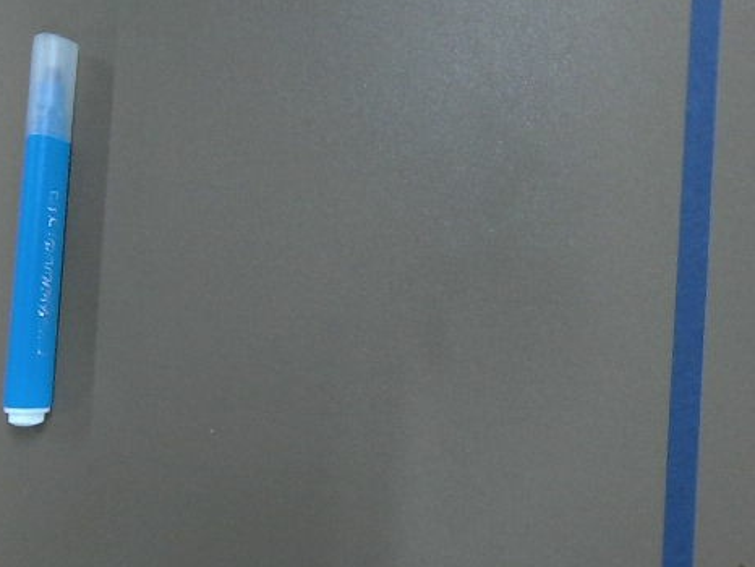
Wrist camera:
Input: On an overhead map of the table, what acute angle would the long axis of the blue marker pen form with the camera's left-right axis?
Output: ~88 deg
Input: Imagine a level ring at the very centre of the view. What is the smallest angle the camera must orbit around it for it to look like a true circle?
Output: ~5 deg
